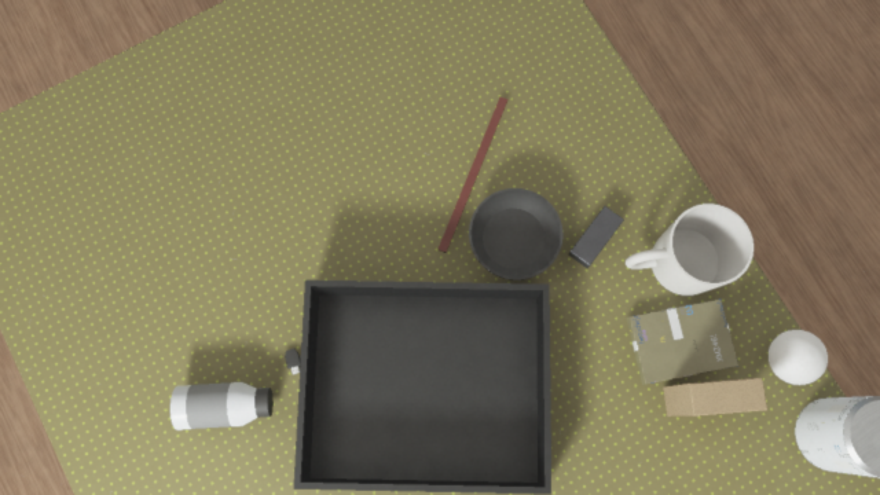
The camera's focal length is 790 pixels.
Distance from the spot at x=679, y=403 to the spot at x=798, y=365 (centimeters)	12.7 cm
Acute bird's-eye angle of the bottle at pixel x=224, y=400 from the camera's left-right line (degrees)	3 degrees
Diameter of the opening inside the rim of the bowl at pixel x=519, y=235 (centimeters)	9.6 cm
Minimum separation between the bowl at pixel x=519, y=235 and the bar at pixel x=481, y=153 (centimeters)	2.1 cm
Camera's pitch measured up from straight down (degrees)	12 degrees
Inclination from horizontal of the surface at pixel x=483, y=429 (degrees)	0 degrees
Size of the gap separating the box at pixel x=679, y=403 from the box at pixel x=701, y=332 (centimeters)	0.7 cm
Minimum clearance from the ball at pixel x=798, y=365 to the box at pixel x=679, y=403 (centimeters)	4.0 cm
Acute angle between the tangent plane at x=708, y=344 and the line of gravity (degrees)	90 degrees
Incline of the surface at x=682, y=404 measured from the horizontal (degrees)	90 degrees
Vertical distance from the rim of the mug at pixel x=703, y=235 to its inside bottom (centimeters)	8.4 cm
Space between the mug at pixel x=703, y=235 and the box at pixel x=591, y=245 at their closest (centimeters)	3.1 cm
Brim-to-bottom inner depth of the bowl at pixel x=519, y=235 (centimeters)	2.5 cm
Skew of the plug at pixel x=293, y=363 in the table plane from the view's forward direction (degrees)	15 degrees
